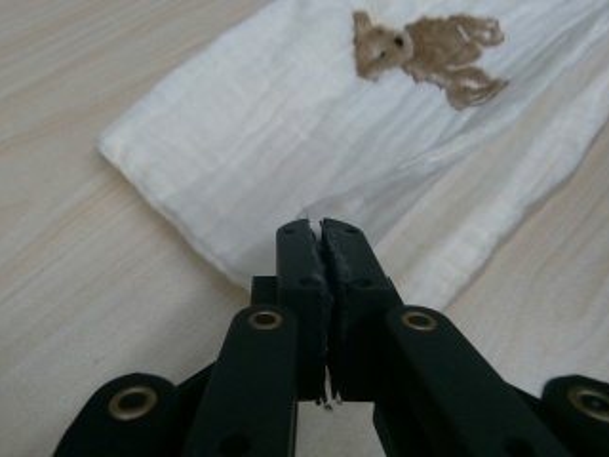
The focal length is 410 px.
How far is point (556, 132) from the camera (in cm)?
17.9
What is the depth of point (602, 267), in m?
0.15
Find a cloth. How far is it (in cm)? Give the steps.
Position in the image: (267, 139)
Opposite edges: (103, 154), (583, 154)
Size in pixels = 583 − 103 = 480 px
Real size ≈ 19.9 cm
Distance from the camera = focal length × real size / size in pixels = 410 × 19.9 / 480 = 17.0 cm
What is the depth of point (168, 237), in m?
0.15
